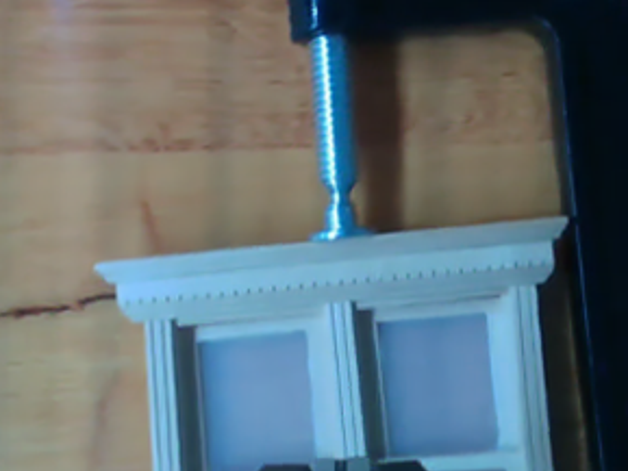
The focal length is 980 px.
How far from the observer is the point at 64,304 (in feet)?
1.186

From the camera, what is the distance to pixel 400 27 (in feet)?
1.102

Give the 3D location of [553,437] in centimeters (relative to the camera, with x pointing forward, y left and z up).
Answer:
(34.4, -8.4, -7.1)

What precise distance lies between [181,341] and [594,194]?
6.02 inches

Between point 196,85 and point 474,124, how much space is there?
0.337 feet

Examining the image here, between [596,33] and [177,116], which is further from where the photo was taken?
[177,116]

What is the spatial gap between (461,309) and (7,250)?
0.544 ft

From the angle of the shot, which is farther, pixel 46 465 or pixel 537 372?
pixel 46 465

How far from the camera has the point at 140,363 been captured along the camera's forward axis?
0.359 m

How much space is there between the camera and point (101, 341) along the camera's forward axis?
360mm

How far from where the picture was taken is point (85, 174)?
14.27 inches

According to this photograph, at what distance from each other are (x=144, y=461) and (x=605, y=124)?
20.2 centimetres

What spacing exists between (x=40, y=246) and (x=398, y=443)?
0.485 ft

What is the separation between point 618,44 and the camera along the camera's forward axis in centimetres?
33.7

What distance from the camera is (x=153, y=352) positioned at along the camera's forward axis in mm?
345

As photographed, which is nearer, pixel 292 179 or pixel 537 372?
pixel 537 372

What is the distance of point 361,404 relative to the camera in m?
0.341

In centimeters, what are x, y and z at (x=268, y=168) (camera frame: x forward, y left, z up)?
(35.8, 1.7, 2.5)

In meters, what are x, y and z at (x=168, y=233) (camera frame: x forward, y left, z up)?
(0.360, 0.053, 0.001)

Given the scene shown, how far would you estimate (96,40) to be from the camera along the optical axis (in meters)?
0.364

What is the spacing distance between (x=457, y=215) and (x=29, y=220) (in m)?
0.156
